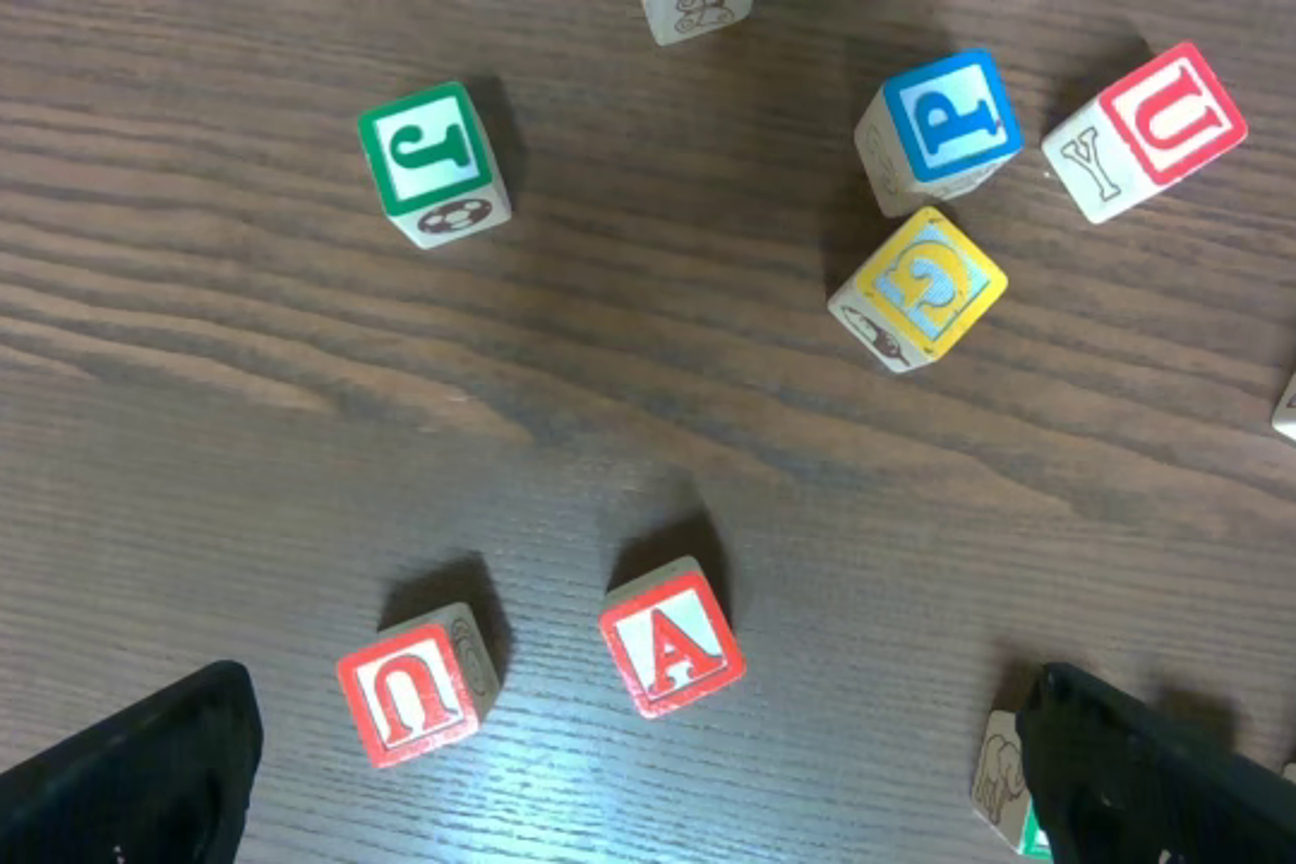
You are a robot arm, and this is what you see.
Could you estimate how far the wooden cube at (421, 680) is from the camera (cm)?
19.9 centimeters.
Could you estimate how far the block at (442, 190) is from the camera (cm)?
20.3 centimeters.
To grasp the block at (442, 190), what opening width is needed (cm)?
3.1 centimeters.
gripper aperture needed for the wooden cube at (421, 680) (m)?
0.037 meters.
